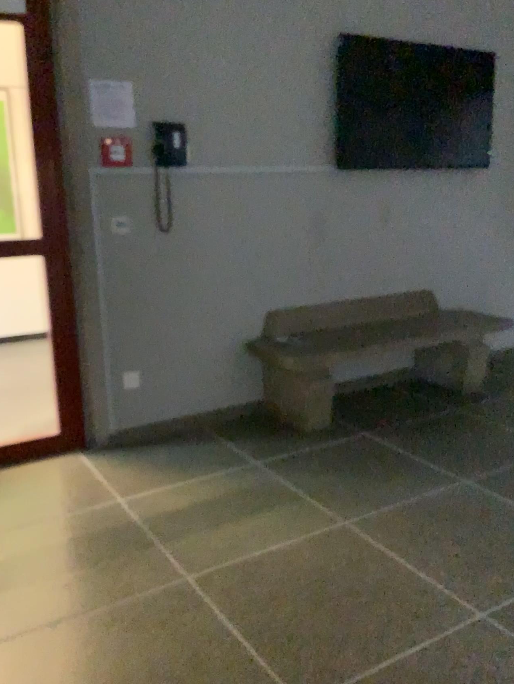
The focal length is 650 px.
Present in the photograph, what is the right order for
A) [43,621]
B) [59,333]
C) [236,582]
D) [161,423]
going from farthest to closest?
1. [161,423]
2. [59,333]
3. [236,582]
4. [43,621]

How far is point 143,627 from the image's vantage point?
1996 millimetres

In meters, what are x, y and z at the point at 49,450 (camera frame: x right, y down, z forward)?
(-1.06, 0.55, 3.31)

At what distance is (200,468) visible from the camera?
314 cm

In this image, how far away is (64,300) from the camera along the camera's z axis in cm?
323

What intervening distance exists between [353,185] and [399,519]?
7.04ft

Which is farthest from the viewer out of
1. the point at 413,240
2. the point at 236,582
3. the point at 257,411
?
the point at 413,240

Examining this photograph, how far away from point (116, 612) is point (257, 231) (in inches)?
88.5

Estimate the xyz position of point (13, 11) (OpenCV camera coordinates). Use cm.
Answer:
(-107, -146, 284)

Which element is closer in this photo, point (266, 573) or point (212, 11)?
point (266, 573)

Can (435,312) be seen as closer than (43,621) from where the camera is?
No

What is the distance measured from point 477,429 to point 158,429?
174cm

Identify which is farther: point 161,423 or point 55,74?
point 161,423

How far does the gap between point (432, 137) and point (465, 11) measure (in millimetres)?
855

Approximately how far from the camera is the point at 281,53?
3.54 m

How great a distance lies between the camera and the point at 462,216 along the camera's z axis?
447 cm

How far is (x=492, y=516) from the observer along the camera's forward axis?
2633 millimetres

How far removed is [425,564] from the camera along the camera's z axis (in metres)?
2.30

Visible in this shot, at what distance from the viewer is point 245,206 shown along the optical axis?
3612mm

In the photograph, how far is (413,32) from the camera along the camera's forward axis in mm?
3975

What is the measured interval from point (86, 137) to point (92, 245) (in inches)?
20.4

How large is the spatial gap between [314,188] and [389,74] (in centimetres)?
82

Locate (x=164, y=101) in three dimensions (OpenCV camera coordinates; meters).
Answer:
(-0.47, -1.21, 3.25)
